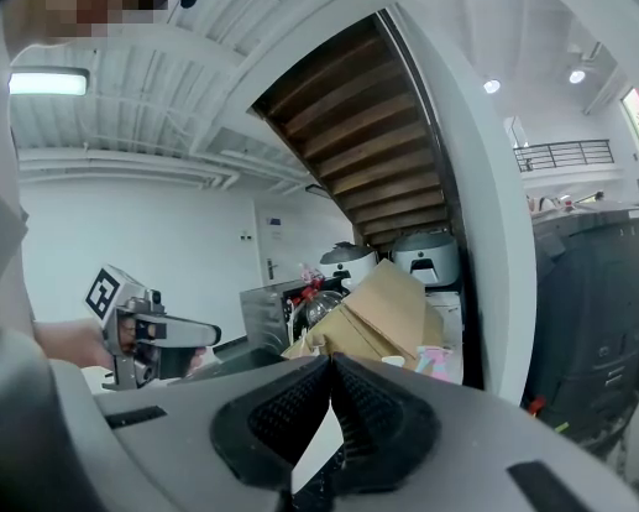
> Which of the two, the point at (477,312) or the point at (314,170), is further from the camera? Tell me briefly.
The point at (314,170) is more distant.
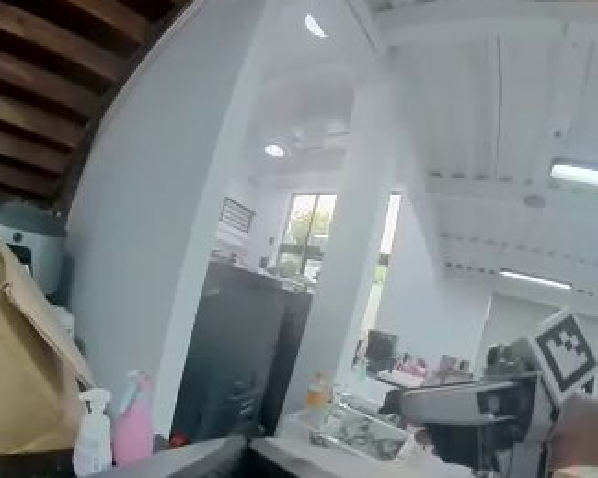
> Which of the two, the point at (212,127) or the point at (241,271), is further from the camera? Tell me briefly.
The point at (241,271) is more distant.
